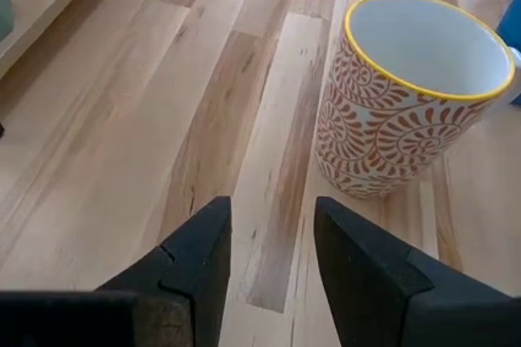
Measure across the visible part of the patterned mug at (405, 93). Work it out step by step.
Actual span ≈ 8.6 cm
Edge pixels: (345, 17), (447, 146)
Span in pixels = √((447 − 345)² + (146 − 17)²) = 164 px
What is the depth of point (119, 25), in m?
0.347
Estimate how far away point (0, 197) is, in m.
0.237
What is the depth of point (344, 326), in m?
0.084
